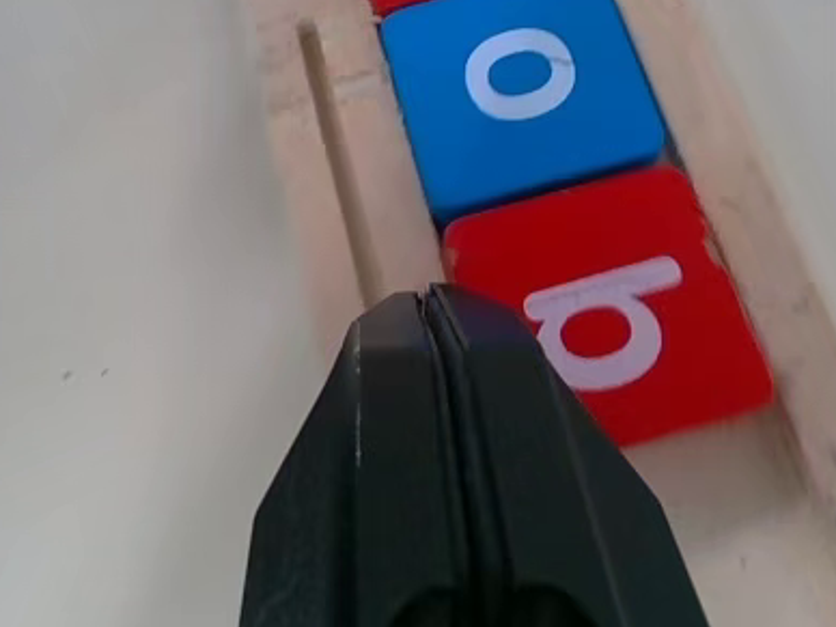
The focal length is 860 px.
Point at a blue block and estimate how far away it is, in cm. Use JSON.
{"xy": [526, 98], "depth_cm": 12.0}
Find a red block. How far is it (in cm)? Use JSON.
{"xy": [606, 268], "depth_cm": 10.9}
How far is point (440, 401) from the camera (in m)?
0.071
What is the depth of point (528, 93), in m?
0.120
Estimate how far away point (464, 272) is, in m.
0.109
